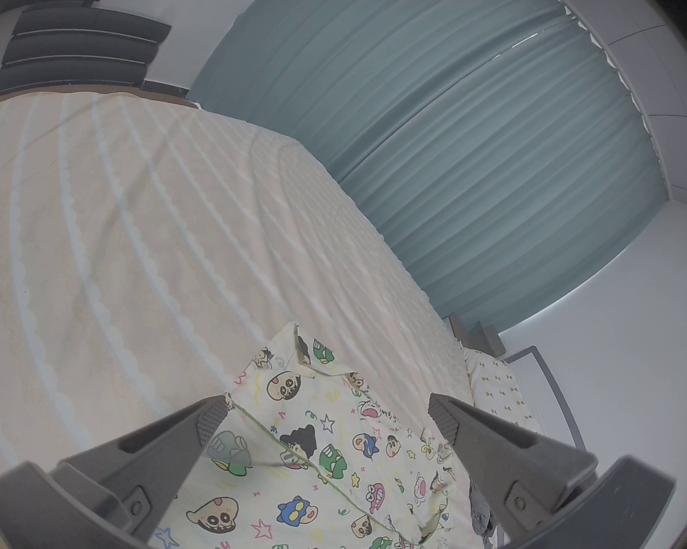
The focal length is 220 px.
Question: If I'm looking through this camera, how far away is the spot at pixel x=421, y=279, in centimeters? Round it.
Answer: 154 centimeters

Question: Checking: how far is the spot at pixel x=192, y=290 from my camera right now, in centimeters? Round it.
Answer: 23 centimeters

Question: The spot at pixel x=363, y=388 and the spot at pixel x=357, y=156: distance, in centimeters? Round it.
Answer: 136 centimeters

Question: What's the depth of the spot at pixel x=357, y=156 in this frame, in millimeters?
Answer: 1316 millimeters

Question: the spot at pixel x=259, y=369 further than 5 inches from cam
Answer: Yes

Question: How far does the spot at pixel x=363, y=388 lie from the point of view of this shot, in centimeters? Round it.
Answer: 35 centimeters

